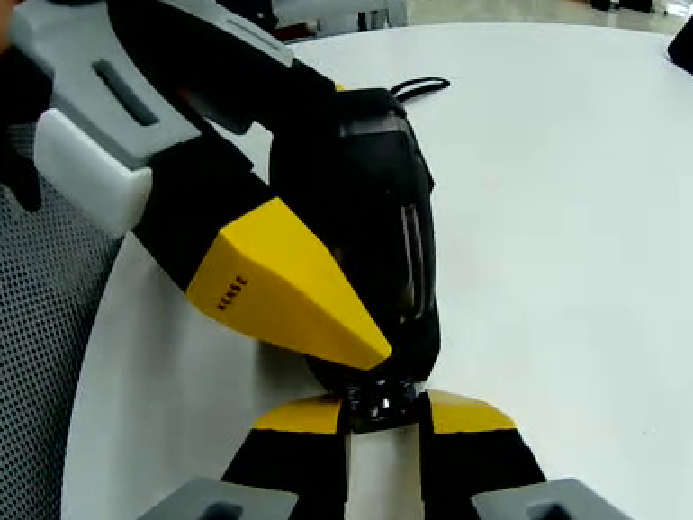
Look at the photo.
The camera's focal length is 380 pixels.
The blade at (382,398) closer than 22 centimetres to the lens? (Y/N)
Y.
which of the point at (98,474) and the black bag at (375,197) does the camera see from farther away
point at (98,474)
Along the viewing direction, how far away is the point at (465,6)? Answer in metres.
2.692
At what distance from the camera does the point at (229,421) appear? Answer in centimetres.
13.5
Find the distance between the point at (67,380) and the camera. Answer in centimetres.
16.2
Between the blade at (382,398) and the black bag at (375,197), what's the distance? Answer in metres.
0.064
